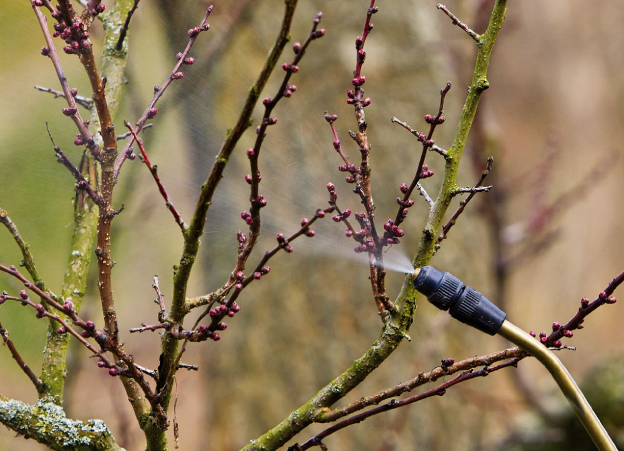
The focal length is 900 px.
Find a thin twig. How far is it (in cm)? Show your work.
Location: (403, 401)
Edge pixels: (289, 448), (515, 358)
Size in the image = √((515 - 289)² + (448 - 358)²) = 243 px
Real size ≈ 16.6 cm
Depth = focal length · real size / size in the image = 900 · 16.6 / 243 = 61.5 cm
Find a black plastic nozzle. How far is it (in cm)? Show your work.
Location: (458, 300)
Edge pixels: (417, 273), (500, 325)
Size in the image = √((500 - 417)² + (325 - 273)²) = 98 px
Real size ≈ 6.5 cm
Depth = focal length · real size / size in the image = 900 · 6.5 / 98 = 59.7 cm
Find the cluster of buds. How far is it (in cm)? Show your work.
Location: (70, 34)
Edge pixels: (52, 11), (83, 50)
Size in the image = √((83 - 52)² + (50 - 11)²) = 50 px
Real size ≈ 3.1 cm
Depth = focal length · real size / size in the image = 900 · 3.1 / 50 = 55.8 cm
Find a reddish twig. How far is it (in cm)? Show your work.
Location: (260, 140)
Edge pixels: (228, 282), (318, 12)
Size in the image = √((318 - 228)² + (282 - 12)²) = 285 px
Real size ≈ 17.0 cm
Depth = focal length · real size / size in the image = 900 · 17.0 / 285 = 53.7 cm
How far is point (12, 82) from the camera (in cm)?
72.0
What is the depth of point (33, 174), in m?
0.755
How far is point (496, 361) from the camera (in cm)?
62.4
